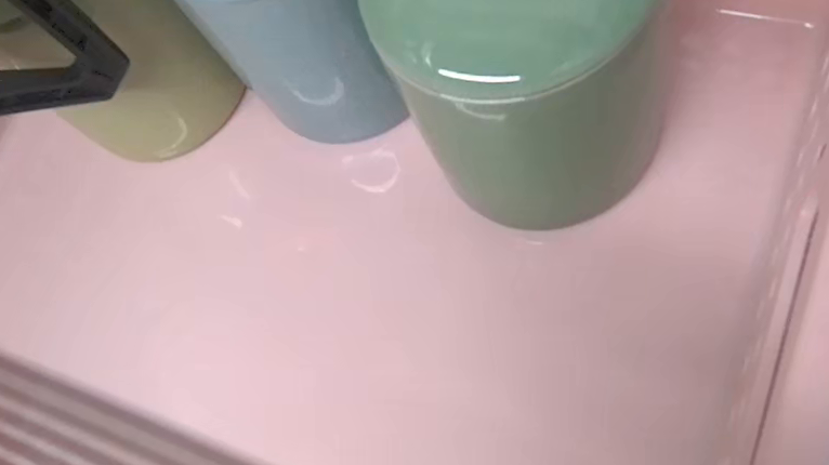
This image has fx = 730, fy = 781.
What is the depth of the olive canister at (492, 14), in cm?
17.8
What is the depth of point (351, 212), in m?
0.267
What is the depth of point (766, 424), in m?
0.148
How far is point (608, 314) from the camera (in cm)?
23.5
